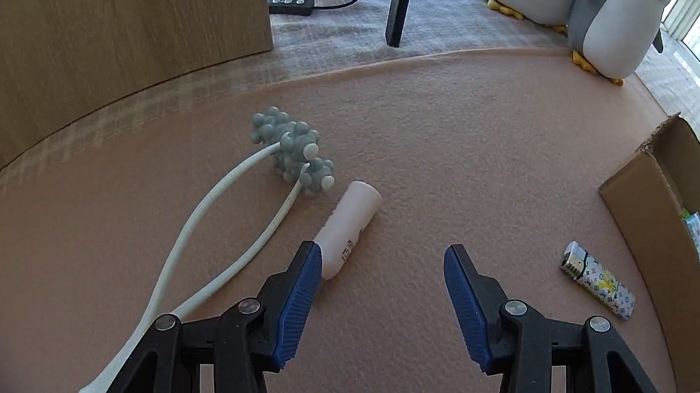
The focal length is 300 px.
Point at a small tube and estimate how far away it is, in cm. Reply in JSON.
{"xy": [337, 238], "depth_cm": 14.5}
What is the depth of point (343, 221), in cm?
14.9
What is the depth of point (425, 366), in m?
0.132
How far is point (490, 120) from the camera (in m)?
0.230
